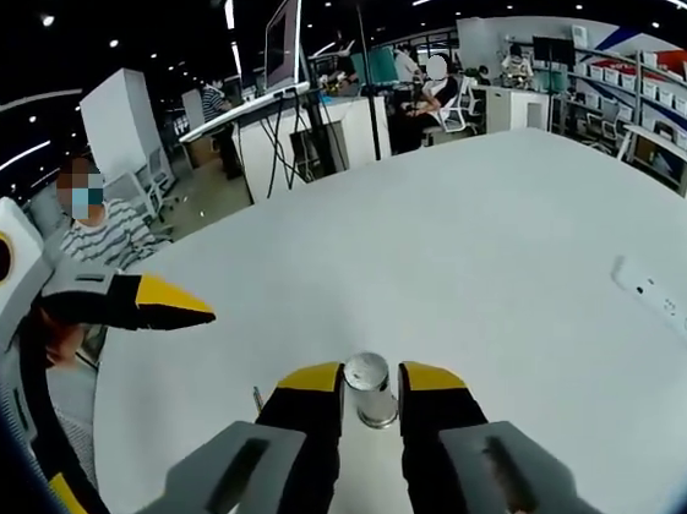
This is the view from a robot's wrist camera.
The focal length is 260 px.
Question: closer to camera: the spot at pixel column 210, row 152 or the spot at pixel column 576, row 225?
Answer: the spot at pixel column 576, row 225

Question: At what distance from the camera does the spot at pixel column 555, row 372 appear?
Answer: 12.4 cm

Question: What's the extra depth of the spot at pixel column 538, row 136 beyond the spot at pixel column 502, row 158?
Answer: 11.8 cm

